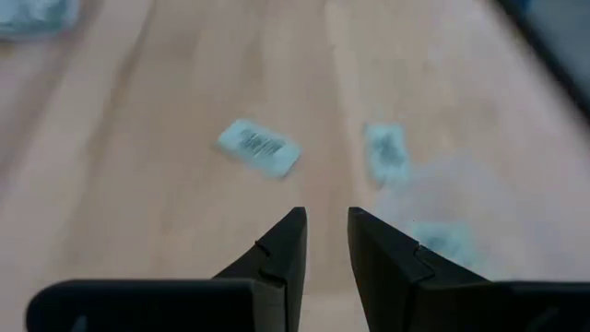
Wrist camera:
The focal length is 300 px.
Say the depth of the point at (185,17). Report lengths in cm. 31.0
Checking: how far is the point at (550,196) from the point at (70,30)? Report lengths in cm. 47.2
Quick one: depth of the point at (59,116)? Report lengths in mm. 217
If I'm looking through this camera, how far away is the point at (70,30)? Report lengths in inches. 10.4
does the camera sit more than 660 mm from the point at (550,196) nope
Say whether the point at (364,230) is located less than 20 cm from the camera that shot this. yep
